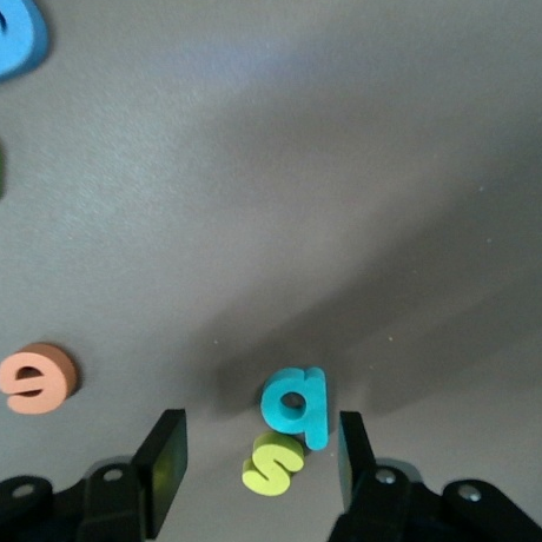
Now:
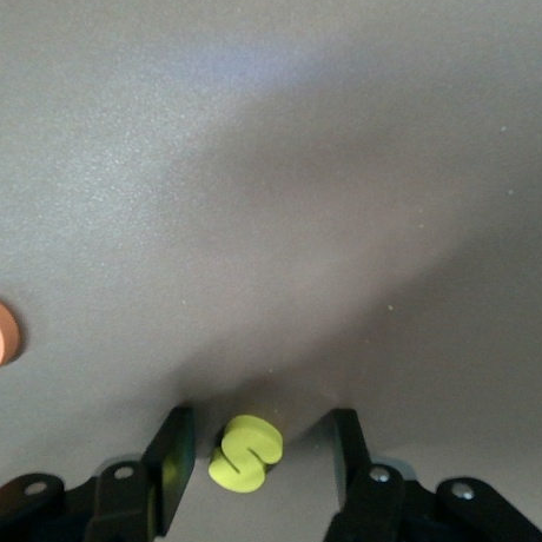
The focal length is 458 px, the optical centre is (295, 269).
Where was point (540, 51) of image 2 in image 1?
[510, 123]
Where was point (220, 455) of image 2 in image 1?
[251, 465]
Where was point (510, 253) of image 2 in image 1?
[491, 290]
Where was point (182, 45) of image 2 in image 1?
[205, 131]
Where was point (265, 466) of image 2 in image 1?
[290, 473]
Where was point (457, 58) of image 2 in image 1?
[440, 131]
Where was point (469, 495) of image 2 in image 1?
on the gripper
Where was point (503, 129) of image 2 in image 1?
[481, 188]
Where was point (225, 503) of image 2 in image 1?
[256, 504]
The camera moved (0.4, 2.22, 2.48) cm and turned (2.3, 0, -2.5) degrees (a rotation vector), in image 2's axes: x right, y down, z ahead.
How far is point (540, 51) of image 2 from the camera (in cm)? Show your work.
Match in image 1: (510, 123)
Lens distortion: small
Corrected for the turn = (510, 123) rotated by (-2.3, 0, 2.5) degrees = (513, 152)
Shift in y = 152 - 51 = 101 px
Pixels from centre = 152 - 269 = -117 px
Depth = (focal length * move down - pixels from centre * move ahead) / shift = (458 * 2.22 - (-117) * 2.48) / 101 = (1016.76 - (-290.16)) / 101 = 1306.92 / 101 = 12.9 cm
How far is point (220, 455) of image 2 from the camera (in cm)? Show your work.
Match in image 1: (251, 465)
Lens distortion: small
Corrected for the turn = (251, 465) rotated by (-2.3, 0, 2.5) degrees = (241, 485)
Shift in y = 485 - 455 = 30 px
Pixels from centre = 485 - 269 = 216 px
Depth = (focal length * move down - pixels from centre * move ahead) / shift = (458 * 2.22 - 216 * 2.48) / 30 = (1016.76 - 535.68) / 30 = 481.08 / 30 = 16.0 cm
